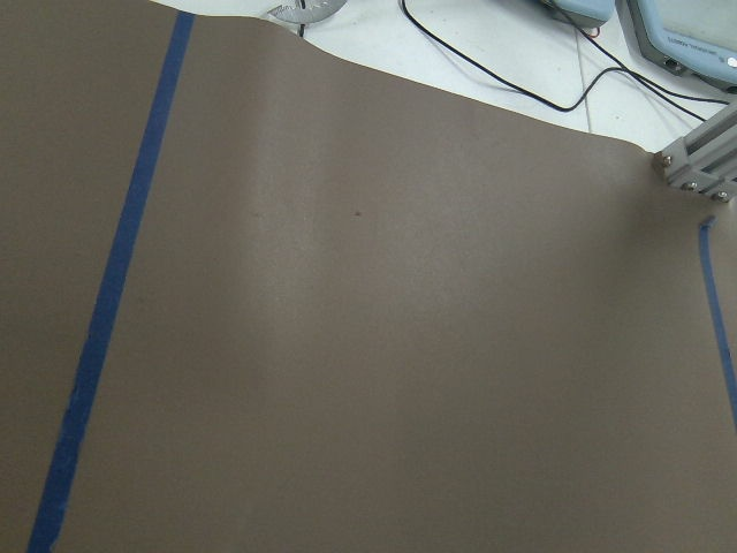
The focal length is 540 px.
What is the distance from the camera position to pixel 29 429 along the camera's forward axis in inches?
8.75

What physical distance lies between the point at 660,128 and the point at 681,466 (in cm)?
44.2

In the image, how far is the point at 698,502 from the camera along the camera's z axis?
0.319 m

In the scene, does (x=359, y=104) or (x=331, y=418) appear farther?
(x=359, y=104)

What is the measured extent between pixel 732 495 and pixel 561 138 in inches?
10.36

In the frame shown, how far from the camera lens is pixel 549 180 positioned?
0.382 metres

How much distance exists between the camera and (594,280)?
1.179 feet

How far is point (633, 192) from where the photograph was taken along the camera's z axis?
0.405 m

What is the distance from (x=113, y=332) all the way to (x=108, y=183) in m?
0.079

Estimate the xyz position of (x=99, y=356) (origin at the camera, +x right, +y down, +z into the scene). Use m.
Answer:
(-0.122, 0.035, 0.242)

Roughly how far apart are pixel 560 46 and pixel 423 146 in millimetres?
373

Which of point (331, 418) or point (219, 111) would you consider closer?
point (331, 418)

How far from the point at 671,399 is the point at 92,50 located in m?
0.407

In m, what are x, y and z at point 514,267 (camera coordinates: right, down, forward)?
(0.092, -0.008, 0.341)

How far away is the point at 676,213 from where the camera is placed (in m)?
0.414

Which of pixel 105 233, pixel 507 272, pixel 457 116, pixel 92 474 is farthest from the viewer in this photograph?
pixel 457 116

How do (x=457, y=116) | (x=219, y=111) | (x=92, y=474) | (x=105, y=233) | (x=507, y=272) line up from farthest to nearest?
(x=457, y=116)
(x=507, y=272)
(x=219, y=111)
(x=105, y=233)
(x=92, y=474)

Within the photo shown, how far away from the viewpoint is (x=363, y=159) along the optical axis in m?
0.333

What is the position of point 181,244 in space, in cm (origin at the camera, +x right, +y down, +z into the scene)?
(-9.6, -1.8, 27.4)

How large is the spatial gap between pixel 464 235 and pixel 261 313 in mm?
139

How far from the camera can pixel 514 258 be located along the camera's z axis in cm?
34.3

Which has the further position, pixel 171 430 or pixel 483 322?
pixel 483 322

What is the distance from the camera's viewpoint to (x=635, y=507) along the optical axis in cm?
30.3
